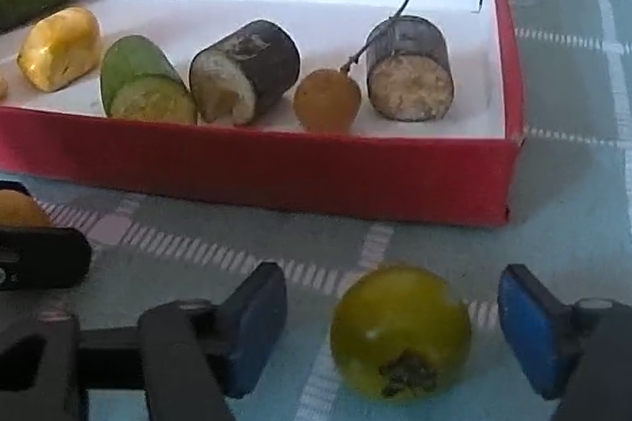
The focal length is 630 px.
Can you tell whether the green tomato @ (399, 324) is broader than 2.4 inches?
[a] Yes [b] No
Answer: b
